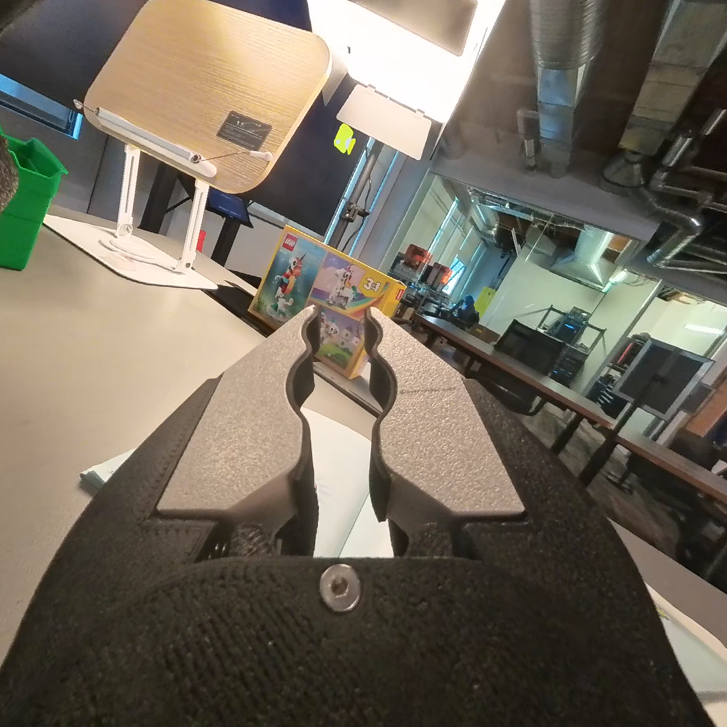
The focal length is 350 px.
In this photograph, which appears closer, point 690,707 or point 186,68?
point 690,707

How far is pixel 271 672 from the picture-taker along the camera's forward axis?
0.146 feet

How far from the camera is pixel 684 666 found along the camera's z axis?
0.258m

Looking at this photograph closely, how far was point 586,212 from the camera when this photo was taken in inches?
168.28

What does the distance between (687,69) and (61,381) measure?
142.71 inches

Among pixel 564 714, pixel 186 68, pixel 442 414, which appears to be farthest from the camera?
pixel 186 68

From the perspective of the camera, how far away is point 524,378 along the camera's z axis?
6.769ft

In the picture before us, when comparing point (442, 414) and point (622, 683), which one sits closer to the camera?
point (622, 683)

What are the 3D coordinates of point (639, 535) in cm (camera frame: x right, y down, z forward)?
(200.3, 123.5, 280.3)

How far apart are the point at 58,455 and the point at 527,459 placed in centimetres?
20.8

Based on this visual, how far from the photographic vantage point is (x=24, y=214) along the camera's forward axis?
28.5cm

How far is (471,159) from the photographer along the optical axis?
481.2cm

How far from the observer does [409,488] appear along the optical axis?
0.070 m

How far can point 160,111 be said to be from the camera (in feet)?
1.489

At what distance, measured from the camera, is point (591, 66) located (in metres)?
2.657

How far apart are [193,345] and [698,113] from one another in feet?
14.446

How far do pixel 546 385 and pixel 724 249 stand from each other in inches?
157.20

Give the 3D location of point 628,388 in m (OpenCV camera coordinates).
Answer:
(1.235, 0.106, 1.747)

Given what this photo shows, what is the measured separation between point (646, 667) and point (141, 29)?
77.9cm

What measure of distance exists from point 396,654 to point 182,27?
2.365 feet

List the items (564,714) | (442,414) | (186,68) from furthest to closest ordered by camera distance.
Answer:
(186,68)
(442,414)
(564,714)

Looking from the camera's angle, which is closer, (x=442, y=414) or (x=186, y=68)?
(x=442, y=414)

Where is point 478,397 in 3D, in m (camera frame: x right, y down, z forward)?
(0.029, 0.008, 0.092)
